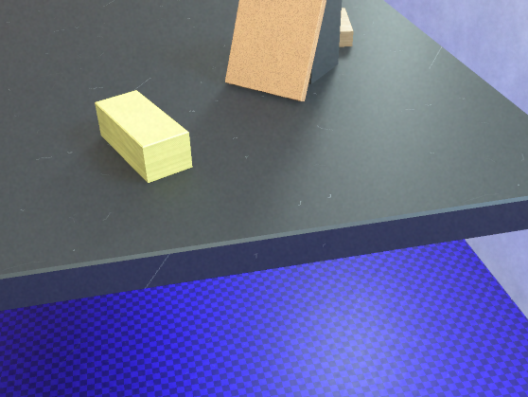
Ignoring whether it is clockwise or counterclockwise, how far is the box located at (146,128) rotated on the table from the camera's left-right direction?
Approx. 56 degrees

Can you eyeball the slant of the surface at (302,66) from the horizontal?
Approx. 68 degrees

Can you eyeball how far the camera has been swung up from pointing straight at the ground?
Approx. 56 degrees

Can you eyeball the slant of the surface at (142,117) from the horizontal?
Approx. 0 degrees

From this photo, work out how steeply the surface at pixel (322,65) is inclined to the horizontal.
Approx. 90 degrees

